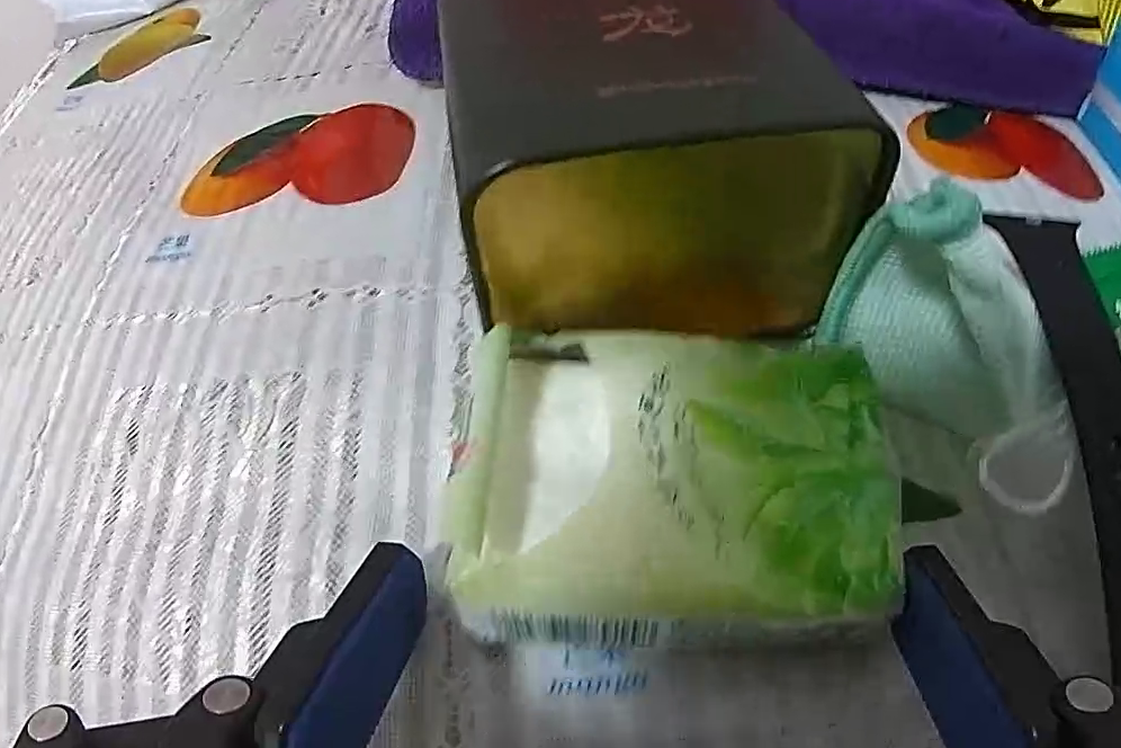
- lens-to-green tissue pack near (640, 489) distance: 0.106 m.
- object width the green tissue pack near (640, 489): 0.052 m.
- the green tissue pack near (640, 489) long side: 0.073 m.
